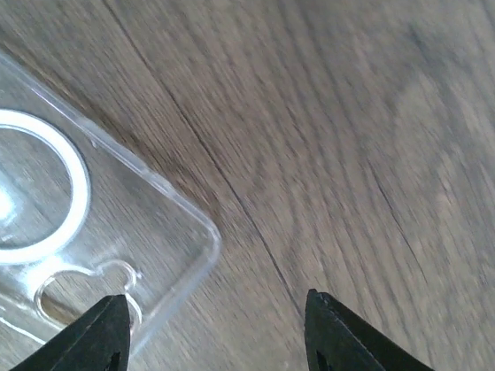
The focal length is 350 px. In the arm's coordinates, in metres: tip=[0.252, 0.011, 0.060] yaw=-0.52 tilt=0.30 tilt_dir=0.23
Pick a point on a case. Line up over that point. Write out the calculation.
Case: pixel (50, 220)
Going straight down, the gripper lands at: (189, 244)
Error right in the image ~ -0.052 m
Error up in the image ~ 0.015 m
Image right, in the arm's axes = (cos(yaw), sin(yaw)) = (cos(-0.52), sin(-0.52)) = (0.868, -0.497)
Image up, in the arm's axes = (-sin(yaw), cos(yaw)) = (0.497, 0.868)
Move = error right * image right + error up * image up = -0.052 * (0.868, -0.497) + 0.015 * (0.497, 0.868) = (-0.038, 0.039) m
Goal = tip + move = (0.252, 0.011) + (-0.038, 0.039) = (0.214, 0.050) m
Distance to move = sqrt((-0.038)**2 + 0.039**2) = 0.054 m
Already lined up (within 0.02 m)? 0.054 >= 0.02, so no
